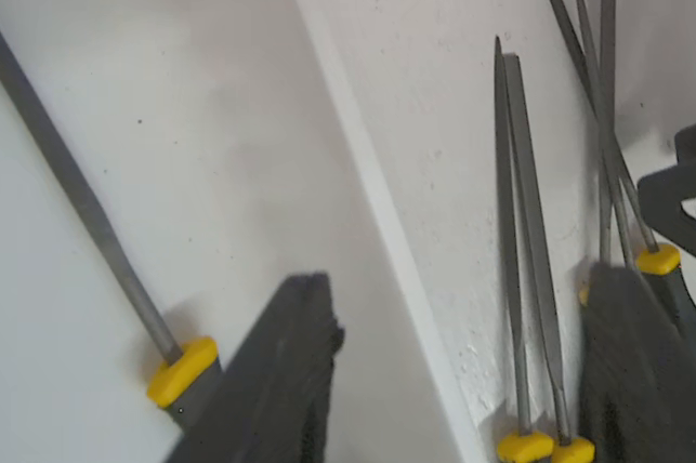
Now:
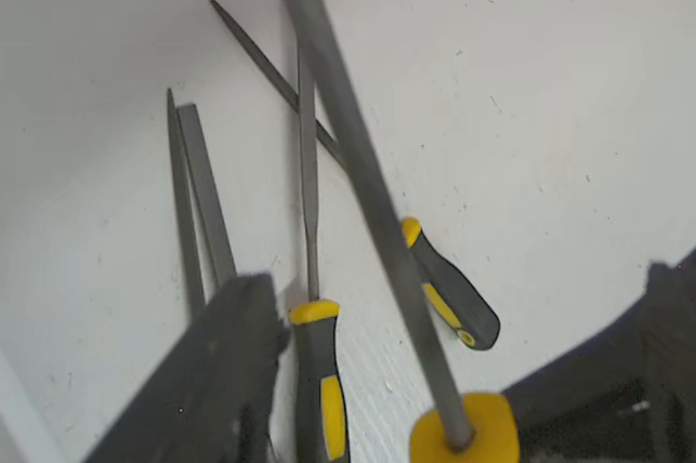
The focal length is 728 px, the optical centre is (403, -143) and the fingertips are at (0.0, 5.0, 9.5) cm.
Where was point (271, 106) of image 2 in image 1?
[568, 76]
